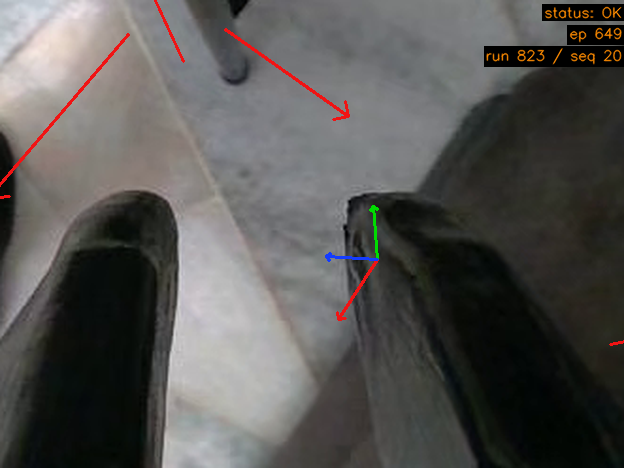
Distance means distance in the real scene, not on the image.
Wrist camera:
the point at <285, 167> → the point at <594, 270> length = 32.3 cm
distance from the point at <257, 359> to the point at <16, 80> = 31.9 cm
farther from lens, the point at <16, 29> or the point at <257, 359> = the point at <257, 359>
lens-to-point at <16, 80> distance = 59.7 cm
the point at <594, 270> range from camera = 38.7 cm
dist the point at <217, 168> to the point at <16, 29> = 20.2 cm
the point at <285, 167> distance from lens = 65.8 cm
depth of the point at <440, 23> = 66.5 cm
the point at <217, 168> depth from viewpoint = 64.5 cm
